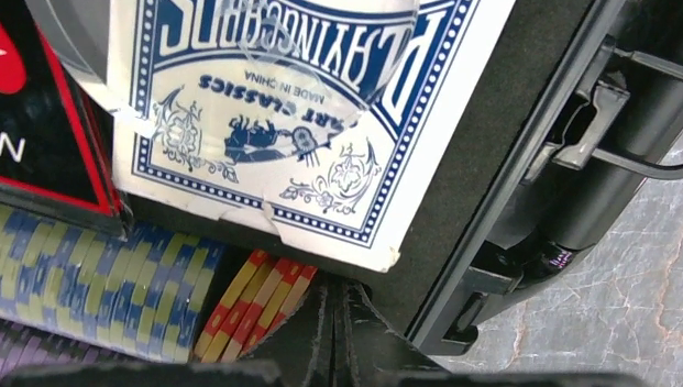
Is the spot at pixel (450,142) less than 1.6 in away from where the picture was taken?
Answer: no
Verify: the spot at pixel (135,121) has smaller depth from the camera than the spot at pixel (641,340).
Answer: yes
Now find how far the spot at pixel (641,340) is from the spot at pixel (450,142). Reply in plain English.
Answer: Estimated: 6.2 in.
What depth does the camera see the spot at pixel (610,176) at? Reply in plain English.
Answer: It's roughly 5.3 in from the lens.
